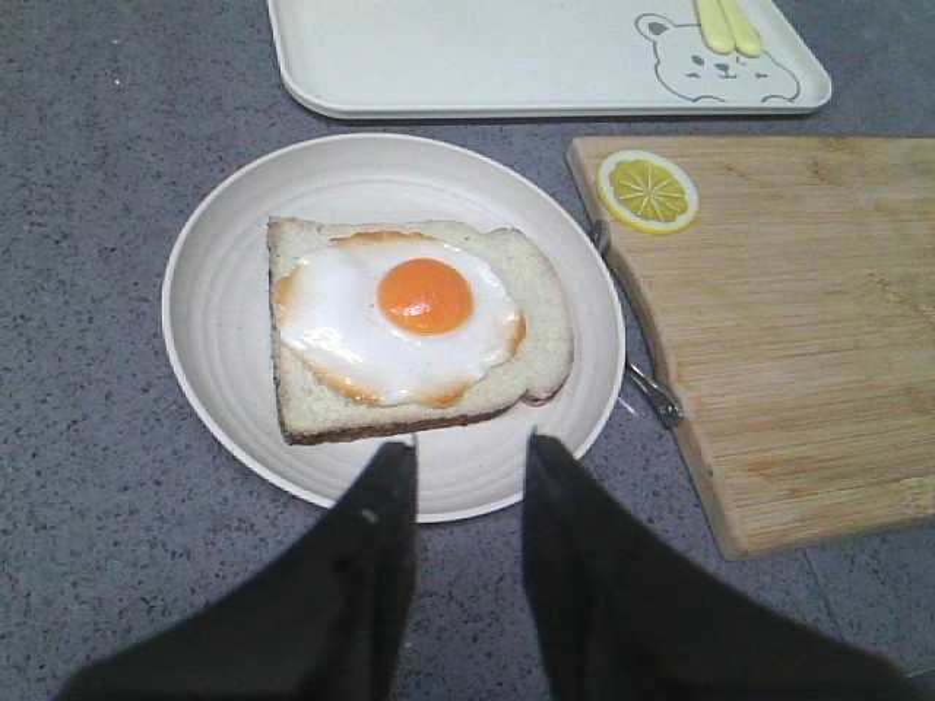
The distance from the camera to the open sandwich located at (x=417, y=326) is 11.9 inches.
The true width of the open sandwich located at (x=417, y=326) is 5.2 inches.
